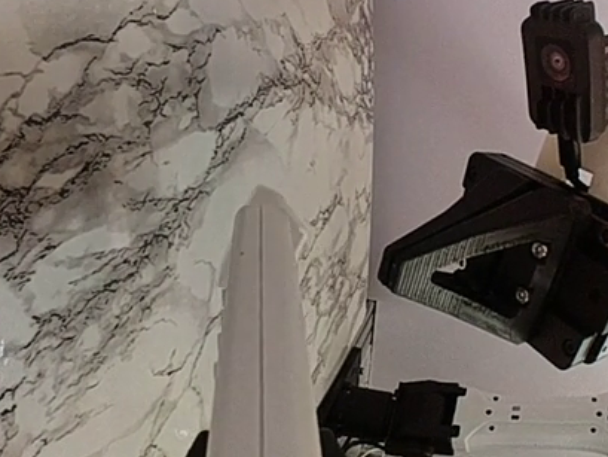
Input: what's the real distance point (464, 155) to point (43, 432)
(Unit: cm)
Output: 59.7 cm
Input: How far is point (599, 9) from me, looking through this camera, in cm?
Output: 52.8 cm
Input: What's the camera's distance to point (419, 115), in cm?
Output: 64.1 cm
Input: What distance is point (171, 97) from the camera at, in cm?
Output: 21.2 cm
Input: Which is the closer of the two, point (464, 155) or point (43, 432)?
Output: point (43, 432)
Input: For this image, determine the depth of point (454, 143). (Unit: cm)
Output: 63.9 cm
